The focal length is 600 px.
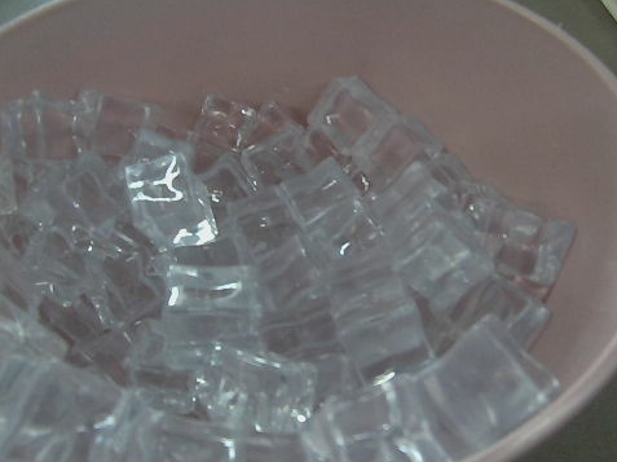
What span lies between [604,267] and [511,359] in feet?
0.184

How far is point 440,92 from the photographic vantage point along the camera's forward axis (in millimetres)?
222

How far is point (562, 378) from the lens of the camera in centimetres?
13.5

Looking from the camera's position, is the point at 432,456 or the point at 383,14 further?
the point at 383,14

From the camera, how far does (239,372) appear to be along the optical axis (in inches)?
5.94

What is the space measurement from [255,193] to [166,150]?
36 millimetres

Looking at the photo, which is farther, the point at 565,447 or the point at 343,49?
the point at 343,49

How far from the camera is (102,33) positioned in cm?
21.6

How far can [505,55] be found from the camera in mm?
199

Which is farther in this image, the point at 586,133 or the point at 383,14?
the point at 383,14

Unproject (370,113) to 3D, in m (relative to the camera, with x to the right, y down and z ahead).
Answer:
(0.024, -0.045, 0.232)

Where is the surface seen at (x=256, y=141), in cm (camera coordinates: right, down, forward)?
(-2.0, -3.5, 24.0)

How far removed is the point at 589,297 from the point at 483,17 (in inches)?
3.93

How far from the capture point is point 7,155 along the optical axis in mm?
188

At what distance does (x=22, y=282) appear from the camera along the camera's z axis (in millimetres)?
160

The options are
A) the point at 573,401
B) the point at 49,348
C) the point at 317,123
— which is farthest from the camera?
the point at 317,123

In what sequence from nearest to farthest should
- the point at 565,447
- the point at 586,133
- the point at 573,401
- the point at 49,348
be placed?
1. the point at 573,401
2. the point at 49,348
3. the point at 586,133
4. the point at 565,447

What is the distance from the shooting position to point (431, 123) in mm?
228

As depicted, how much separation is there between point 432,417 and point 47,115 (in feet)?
0.506

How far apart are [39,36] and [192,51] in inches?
2.11

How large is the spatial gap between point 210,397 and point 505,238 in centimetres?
9.9

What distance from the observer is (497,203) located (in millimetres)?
194

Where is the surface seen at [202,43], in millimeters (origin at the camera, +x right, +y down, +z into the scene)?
(-40, -71, 231)
